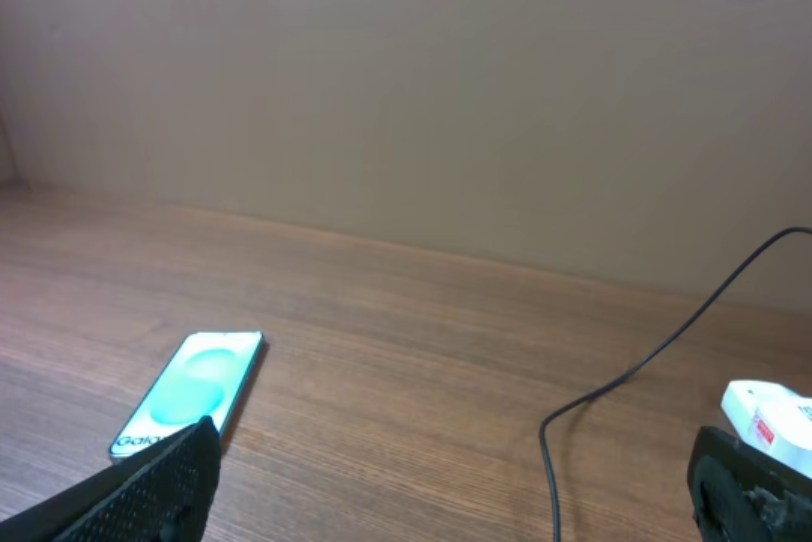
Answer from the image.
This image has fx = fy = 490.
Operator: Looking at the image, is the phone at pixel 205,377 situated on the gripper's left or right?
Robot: left
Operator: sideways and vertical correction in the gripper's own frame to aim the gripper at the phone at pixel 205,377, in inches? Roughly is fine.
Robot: left 8 in, then down 7 in
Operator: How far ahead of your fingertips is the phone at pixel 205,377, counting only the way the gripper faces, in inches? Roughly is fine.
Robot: roughly 10 in
